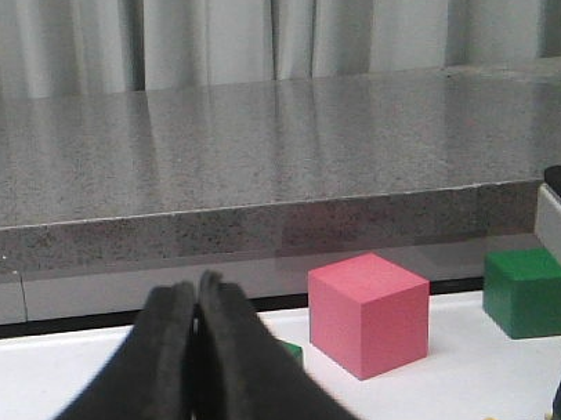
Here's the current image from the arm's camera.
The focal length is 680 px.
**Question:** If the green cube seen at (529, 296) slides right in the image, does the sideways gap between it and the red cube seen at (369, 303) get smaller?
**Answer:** No

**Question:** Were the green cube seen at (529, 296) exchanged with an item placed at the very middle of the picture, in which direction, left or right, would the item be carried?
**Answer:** Right

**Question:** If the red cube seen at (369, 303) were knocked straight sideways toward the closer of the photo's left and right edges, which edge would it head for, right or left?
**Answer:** Right

